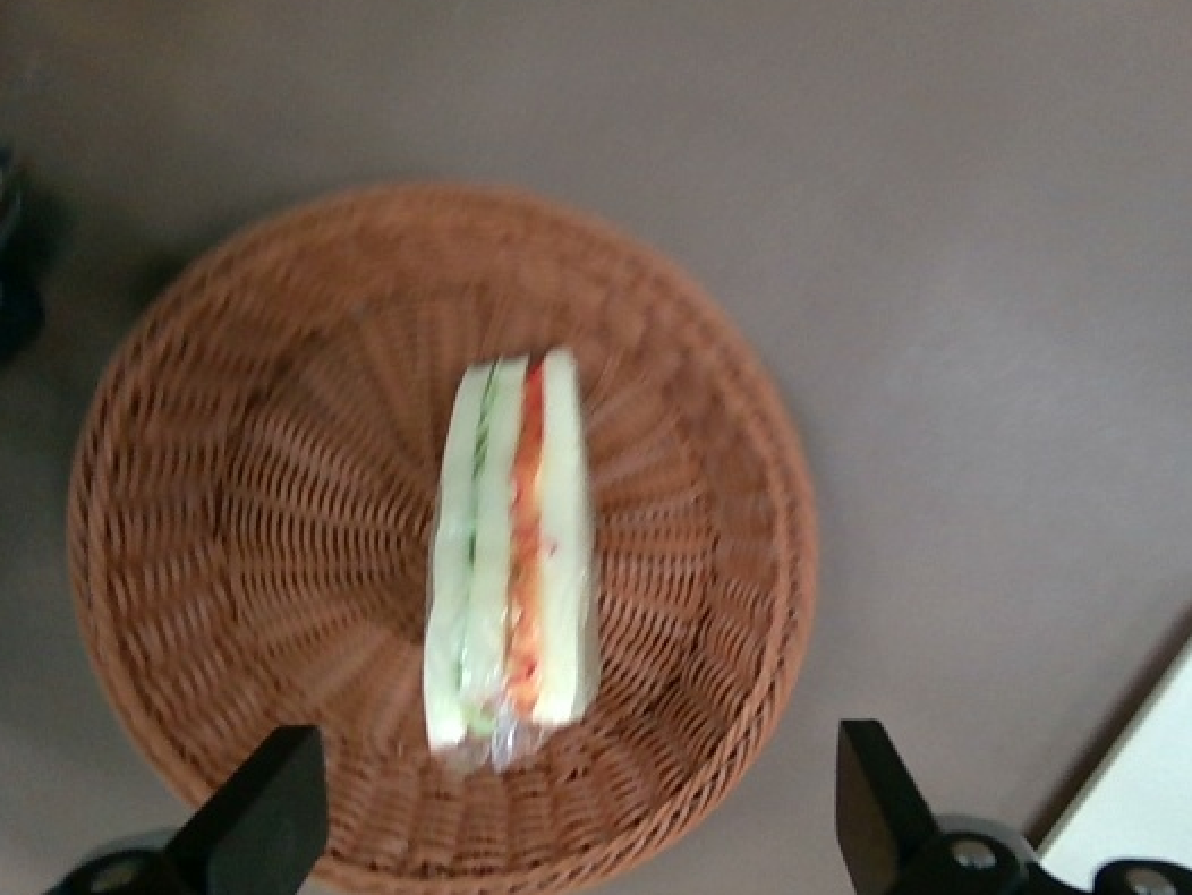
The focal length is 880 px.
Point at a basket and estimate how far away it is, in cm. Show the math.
Position in the image: (236, 506)
Edge pixels: (69, 546), (814, 546)
Span in the image = 814 - 69 = 745 px
True span ≈ 29.0 cm
Distance from the camera = focal length · true span / span in the image = 880 · 29.0 / 745 = 34.3 cm
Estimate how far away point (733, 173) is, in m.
0.38
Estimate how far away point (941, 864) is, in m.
0.10
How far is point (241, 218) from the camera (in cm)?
37.6
